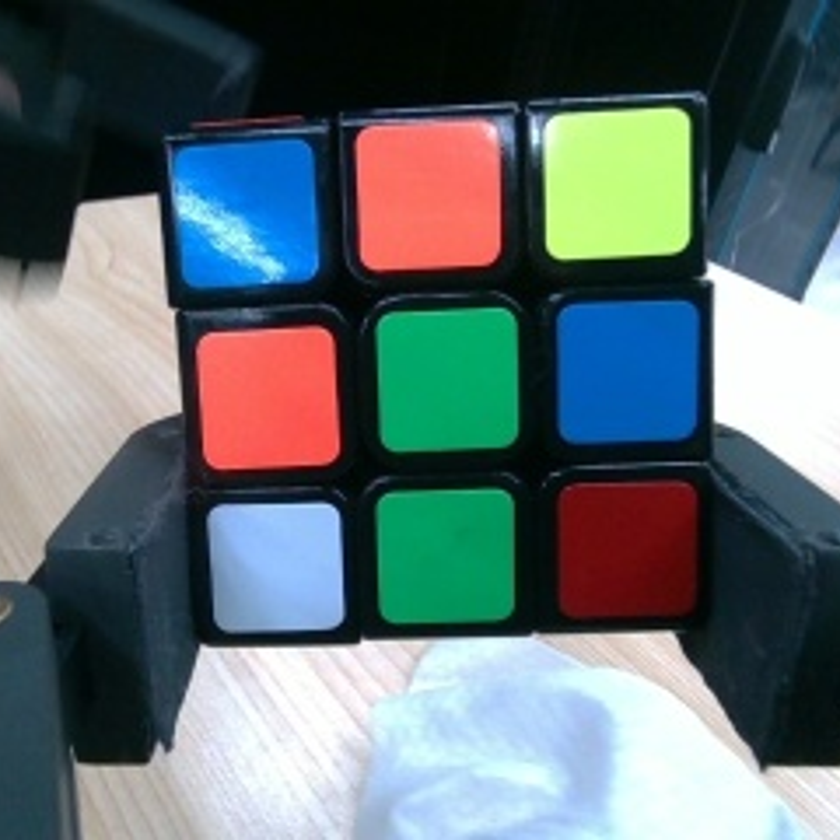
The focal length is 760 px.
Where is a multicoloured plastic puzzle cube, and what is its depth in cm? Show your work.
Pixel: (439, 288)
Edge pixels: (431, 108), (452, 633)
Size in the image = √((452 - 431)² + (633 - 108)²) = 525 px
Physical size ≈ 5.7 cm
Distance from the camera = focal length × physical size / size in the image = 760 × 5.7 / 525 = 8.3 cm
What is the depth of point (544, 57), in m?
1.344
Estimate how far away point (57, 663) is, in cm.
5.9
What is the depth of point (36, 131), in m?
0.095
